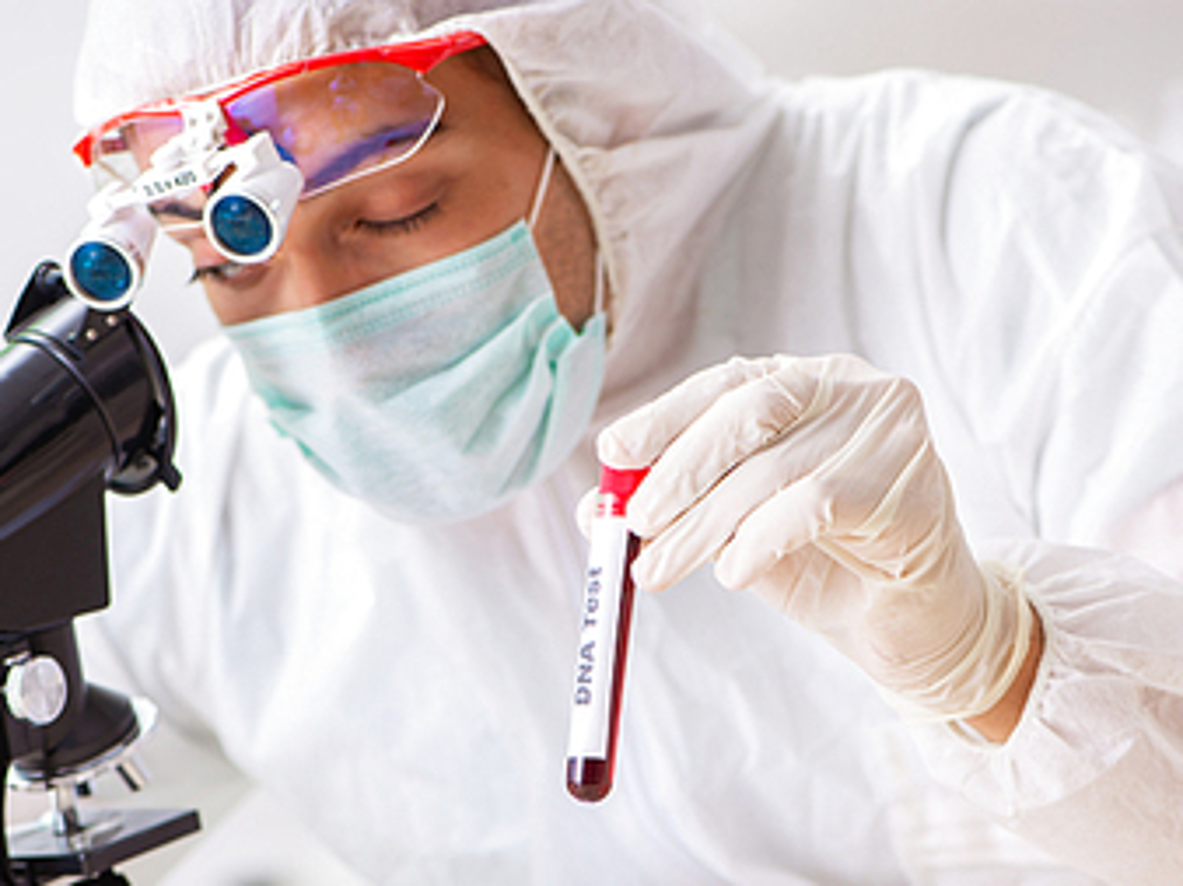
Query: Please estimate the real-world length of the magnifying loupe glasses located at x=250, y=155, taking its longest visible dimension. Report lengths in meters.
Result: 0.170
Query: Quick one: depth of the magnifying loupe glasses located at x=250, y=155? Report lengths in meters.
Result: 0.895
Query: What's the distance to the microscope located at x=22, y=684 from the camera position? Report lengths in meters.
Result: 0.895
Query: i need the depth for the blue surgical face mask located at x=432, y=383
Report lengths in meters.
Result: 0.997
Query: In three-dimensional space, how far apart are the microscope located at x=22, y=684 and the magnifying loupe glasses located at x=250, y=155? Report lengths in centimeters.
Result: 19.9
